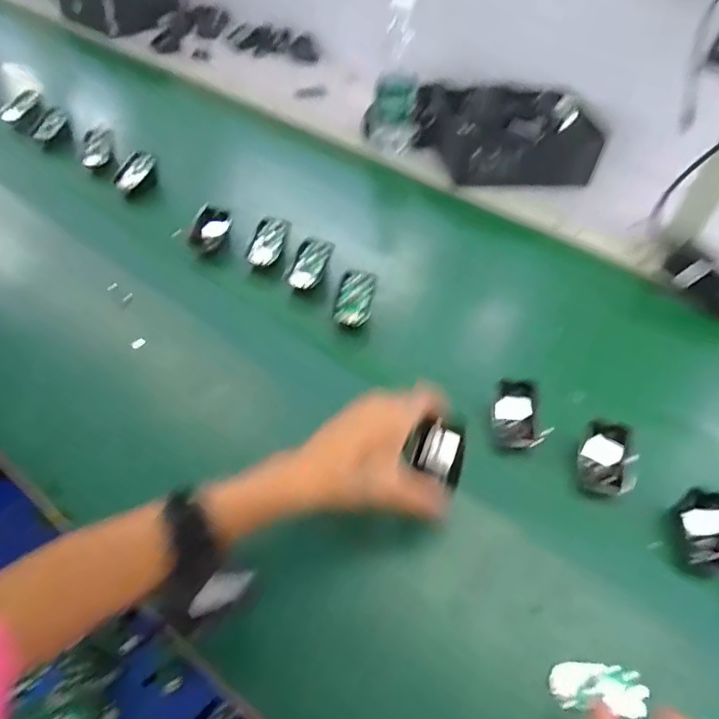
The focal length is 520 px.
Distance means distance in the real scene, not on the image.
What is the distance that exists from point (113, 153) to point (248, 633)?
0.772m

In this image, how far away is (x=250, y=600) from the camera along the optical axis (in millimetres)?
443

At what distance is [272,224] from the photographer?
704 millimetres

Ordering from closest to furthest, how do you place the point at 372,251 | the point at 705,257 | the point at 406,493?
the point at 406,493 < the point at 705,257 < the point at 372,251

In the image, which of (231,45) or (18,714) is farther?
(231,45)

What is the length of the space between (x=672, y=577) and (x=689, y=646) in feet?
0.177

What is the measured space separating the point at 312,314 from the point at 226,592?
426 millimetres

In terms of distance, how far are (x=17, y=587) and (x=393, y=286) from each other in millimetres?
850

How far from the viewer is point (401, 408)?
0.413 m

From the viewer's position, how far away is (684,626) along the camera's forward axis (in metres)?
0.437

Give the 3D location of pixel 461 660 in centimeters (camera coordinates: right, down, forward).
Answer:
(9.1, 26.8, 46.3)

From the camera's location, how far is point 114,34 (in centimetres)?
120.0

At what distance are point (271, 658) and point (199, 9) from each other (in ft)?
4.648

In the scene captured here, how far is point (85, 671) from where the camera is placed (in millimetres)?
590

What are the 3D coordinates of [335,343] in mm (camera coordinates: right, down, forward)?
(-30, -20, 651)

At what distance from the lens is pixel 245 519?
1.218 feet

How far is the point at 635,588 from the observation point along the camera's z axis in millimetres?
456

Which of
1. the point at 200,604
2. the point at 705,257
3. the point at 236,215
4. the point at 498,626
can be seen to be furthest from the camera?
the point at 236,215

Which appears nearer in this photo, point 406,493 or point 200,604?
point 200,604

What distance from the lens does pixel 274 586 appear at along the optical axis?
45.5 centimetres

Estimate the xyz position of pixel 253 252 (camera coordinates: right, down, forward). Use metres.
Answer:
(-0.140, -0.142, 0.691)

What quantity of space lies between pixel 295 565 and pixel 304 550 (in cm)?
1.5

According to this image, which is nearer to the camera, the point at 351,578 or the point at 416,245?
the point at 351,578
